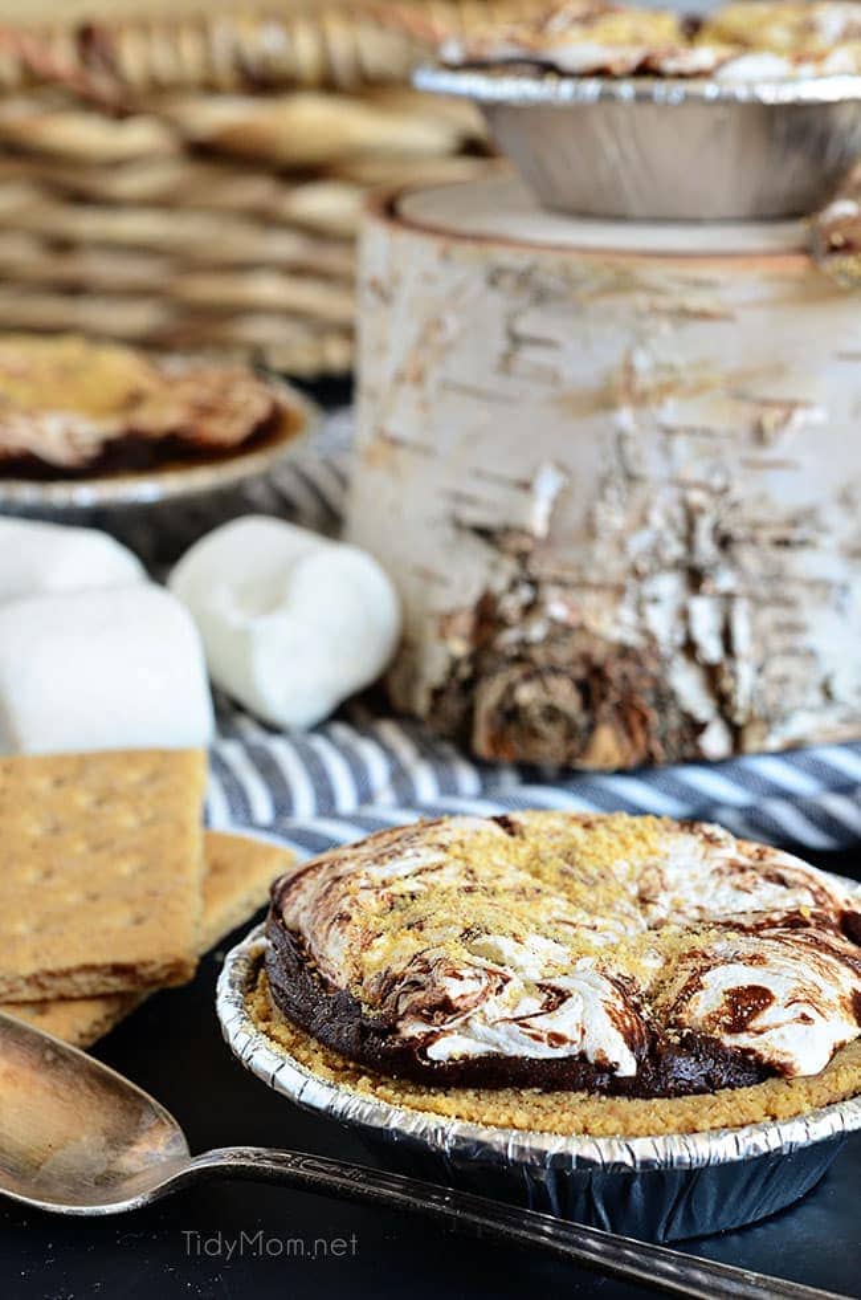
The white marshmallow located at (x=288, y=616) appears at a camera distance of 0.398 metres.
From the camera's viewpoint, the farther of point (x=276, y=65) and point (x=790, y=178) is point (x=276, y=65).
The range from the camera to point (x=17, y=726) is 0.371 metres.
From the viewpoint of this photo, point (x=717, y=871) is 0.301 metres away.
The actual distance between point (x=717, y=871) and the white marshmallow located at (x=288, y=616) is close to 0.116 metres.
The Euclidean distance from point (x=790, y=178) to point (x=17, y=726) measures 0.138 metres.
